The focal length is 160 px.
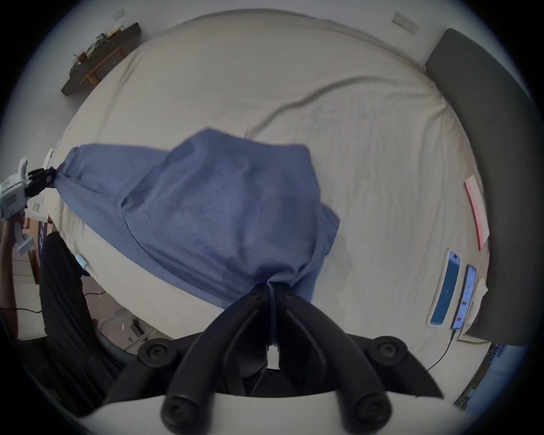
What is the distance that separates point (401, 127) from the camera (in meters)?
0.233

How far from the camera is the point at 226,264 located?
153mm

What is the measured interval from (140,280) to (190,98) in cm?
32.7

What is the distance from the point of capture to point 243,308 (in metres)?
0.076

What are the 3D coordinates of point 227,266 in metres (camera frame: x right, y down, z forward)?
(-0.044, 0.048, 0.152)

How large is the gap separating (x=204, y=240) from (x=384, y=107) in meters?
0.421

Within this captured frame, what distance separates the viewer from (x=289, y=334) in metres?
0.070

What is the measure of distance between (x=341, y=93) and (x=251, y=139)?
0.218 metres

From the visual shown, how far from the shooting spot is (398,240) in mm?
190

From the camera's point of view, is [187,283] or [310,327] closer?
[310,327]

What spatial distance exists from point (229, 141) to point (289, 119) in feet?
0.339

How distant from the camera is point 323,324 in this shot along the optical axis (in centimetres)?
6.2

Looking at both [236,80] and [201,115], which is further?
[236,80]

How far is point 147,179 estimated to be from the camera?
0.586ft

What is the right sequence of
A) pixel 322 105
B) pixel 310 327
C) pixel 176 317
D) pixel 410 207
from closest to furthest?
pixel 310 327 < pixel 176 317 < pixel 410 207 < pixel 322 105

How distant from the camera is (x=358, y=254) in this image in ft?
0.609

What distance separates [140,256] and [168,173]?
11.3 centimetres

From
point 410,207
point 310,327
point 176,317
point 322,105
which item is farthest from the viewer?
point 322,105

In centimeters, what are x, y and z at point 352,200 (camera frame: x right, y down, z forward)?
(10.9, -2.3, 19.9)

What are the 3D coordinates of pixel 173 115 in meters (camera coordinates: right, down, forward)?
(-0.180, -0.187, 0.221)

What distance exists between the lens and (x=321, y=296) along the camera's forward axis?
17.6 cm

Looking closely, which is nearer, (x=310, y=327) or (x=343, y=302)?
(x=310, y=327)

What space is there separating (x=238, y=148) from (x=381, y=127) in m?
0.267
